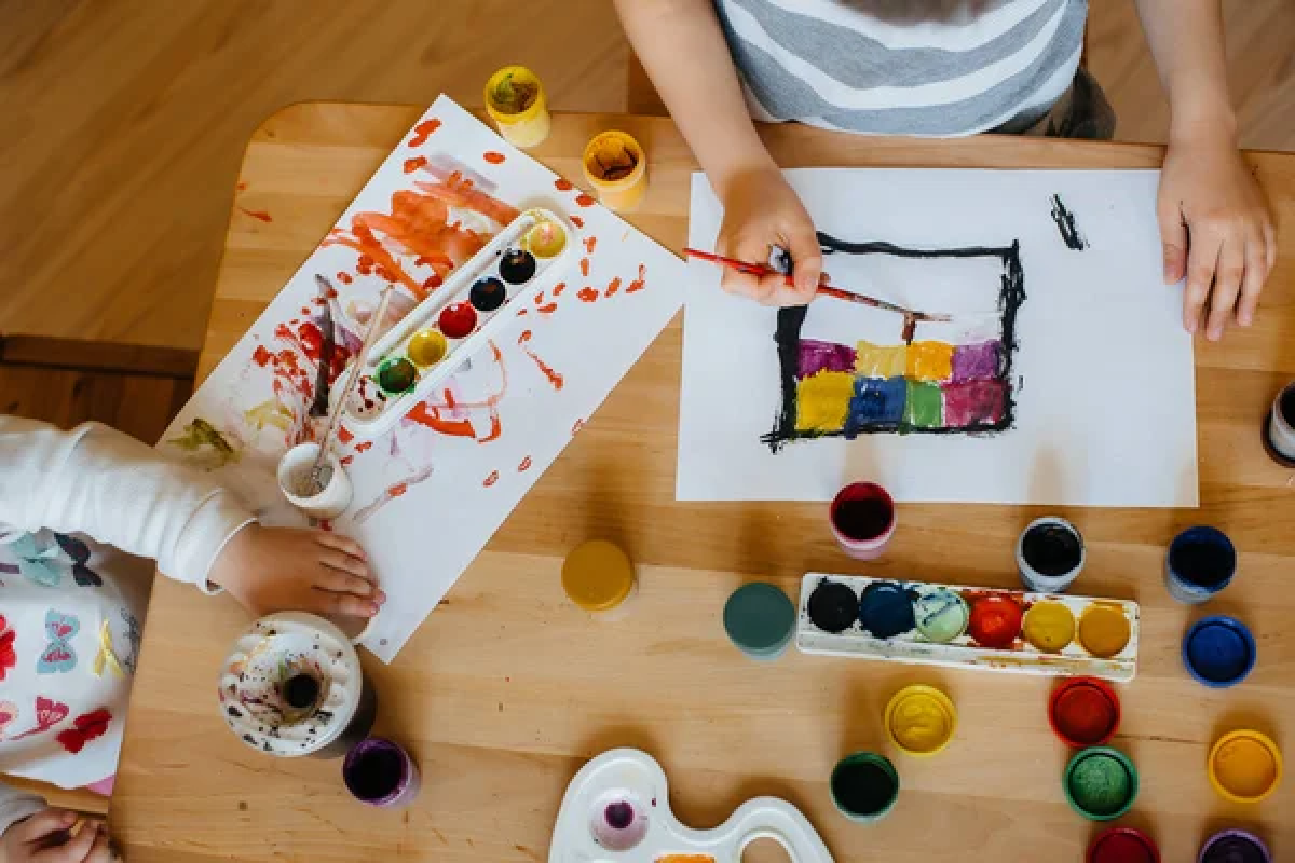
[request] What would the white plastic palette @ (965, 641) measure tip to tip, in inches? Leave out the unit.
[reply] 7.2
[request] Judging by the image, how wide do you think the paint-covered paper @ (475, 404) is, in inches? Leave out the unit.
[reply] 7.4
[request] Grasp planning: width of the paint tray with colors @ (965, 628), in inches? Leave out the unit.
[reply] 1.7
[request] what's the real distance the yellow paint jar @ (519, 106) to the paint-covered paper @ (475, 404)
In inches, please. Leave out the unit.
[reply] 7.4
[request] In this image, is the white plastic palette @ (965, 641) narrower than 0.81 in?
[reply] no
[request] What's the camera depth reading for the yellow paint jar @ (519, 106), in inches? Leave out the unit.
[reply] 41.5
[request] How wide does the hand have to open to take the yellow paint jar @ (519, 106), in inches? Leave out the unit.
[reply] 1.4
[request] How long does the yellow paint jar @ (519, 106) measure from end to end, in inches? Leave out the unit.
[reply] 2.0
